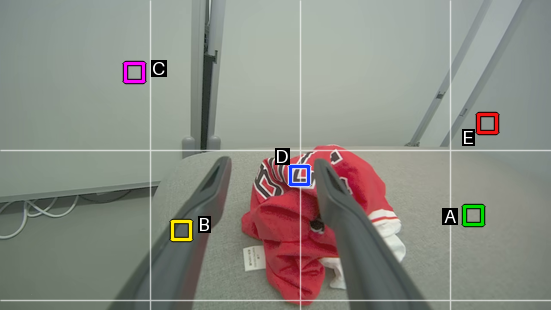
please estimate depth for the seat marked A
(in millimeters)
338 millimetres.
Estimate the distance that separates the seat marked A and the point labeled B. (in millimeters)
462 millimetres.
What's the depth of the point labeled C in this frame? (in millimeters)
507 millimetres.
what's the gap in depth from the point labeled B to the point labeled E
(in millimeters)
794 millimetres.
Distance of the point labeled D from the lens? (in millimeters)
181 millimetres.
